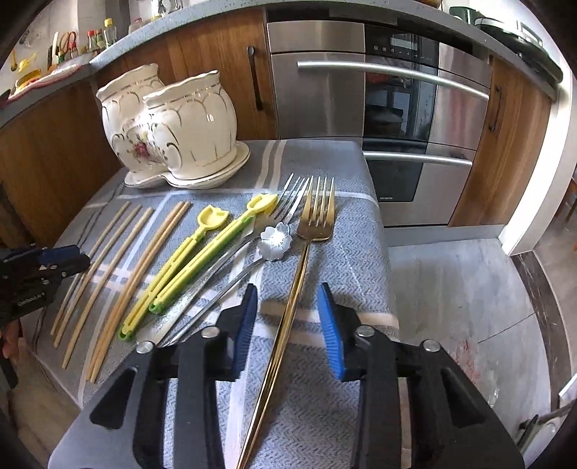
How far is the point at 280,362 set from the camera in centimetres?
10.4

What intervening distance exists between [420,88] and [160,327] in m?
0.616

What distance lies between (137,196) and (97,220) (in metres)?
0.071

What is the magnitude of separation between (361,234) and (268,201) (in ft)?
0.268

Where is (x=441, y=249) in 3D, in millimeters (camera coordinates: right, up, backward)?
(627, -50, -736)

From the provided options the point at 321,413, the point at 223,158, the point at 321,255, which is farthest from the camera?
the point at 223,158

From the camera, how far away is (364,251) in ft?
0.489

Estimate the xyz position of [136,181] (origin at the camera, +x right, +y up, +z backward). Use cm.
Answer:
(-18.8, 6.9, -22.9)

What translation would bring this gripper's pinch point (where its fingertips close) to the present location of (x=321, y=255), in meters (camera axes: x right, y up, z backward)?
(0.023, 0.024, -0.023)

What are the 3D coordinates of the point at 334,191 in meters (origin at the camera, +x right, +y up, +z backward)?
(0.044, 0.041, -0.197)

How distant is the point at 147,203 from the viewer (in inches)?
8.92

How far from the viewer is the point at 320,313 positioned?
106 mm

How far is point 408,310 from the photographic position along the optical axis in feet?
1.968

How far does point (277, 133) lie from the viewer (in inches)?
18.91

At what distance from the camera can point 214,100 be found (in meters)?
0.165

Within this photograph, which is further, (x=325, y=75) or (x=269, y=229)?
(x=325, y=75)

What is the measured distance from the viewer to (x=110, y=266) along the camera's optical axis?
0.526 feet

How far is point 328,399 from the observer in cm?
8.7

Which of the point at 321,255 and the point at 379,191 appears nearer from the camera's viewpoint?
the point at 321,255

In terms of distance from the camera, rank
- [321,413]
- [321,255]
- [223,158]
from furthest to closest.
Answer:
[223,158], [321,255], [321,413]

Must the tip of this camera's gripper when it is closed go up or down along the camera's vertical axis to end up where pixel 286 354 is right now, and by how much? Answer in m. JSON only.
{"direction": "down", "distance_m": 0.027}

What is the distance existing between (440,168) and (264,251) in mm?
616

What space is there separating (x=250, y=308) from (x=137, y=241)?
157 mm

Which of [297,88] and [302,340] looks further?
[297,88]

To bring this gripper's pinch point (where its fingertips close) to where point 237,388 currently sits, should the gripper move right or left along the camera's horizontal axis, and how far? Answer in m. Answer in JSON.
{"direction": "left", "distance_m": 0.026}

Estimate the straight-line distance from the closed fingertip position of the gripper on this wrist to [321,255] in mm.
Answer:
40

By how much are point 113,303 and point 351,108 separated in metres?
0.534
